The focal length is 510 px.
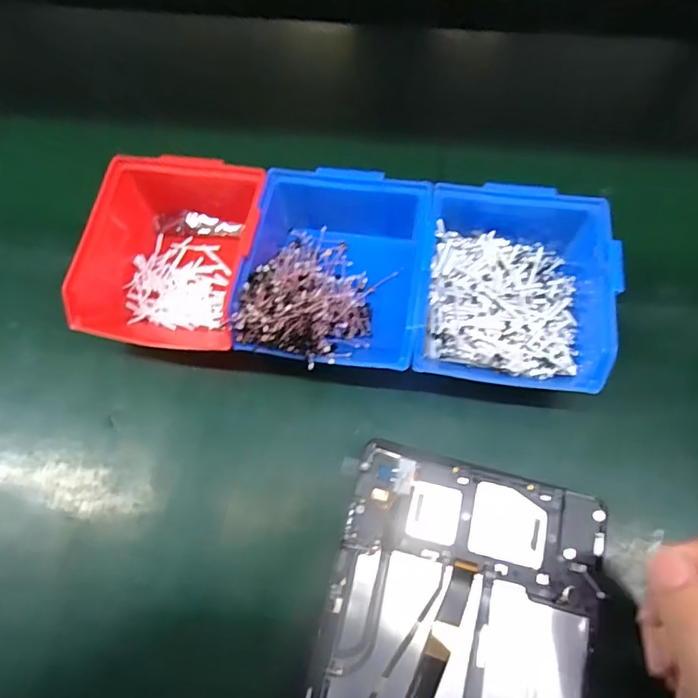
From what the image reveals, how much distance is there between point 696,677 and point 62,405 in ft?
1.315

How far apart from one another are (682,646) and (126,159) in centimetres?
44.7

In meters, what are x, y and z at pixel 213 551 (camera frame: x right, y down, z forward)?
(-0.090, 0.135, 0.342)

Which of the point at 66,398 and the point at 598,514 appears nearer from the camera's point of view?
the point at 598,514

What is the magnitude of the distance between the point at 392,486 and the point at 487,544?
6.6 cm

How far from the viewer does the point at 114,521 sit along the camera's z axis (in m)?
0.342

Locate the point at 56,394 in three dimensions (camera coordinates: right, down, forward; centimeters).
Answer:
(-21.4, 3.3, 37.5)

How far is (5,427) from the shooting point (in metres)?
0.367

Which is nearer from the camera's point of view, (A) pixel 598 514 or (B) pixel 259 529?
(A) pixel 598 514

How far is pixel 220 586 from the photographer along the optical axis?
33.3 centimetres

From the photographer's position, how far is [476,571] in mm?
303

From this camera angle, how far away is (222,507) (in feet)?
1.154

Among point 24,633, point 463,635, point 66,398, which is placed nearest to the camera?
point 463,635

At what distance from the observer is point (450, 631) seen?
11.42 inches

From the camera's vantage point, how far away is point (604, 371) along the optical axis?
32.2 cm

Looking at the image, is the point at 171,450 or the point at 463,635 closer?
the point at 463,635

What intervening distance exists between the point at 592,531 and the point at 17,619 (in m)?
0.359

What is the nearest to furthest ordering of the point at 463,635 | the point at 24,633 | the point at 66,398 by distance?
1. the point at 463,635
2. the point at 24,633
3. the point at 66,398

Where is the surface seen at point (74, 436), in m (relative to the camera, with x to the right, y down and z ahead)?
(-0.195, 0.062, 0.364)

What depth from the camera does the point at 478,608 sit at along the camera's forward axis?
0.295m

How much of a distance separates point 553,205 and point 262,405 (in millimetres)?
256

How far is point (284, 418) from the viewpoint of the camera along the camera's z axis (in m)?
0.373

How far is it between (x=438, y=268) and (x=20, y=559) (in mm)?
347
